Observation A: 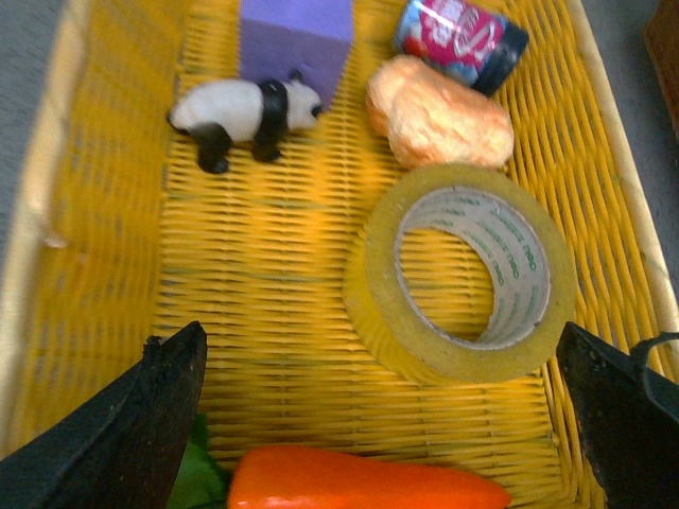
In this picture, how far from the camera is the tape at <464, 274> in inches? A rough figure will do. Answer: 10
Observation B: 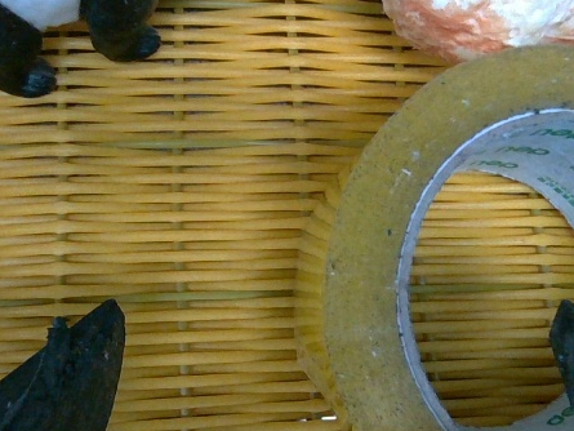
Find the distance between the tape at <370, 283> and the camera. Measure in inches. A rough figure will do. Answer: 4
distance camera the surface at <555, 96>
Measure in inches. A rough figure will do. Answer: 4
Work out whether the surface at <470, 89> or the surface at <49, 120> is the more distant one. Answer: surface at <49, 120>
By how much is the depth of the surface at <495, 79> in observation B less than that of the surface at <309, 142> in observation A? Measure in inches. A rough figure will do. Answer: 6
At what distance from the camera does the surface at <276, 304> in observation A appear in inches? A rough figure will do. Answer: 9
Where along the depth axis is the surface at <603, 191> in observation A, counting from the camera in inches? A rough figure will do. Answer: 9
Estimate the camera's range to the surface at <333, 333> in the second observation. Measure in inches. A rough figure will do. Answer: 4
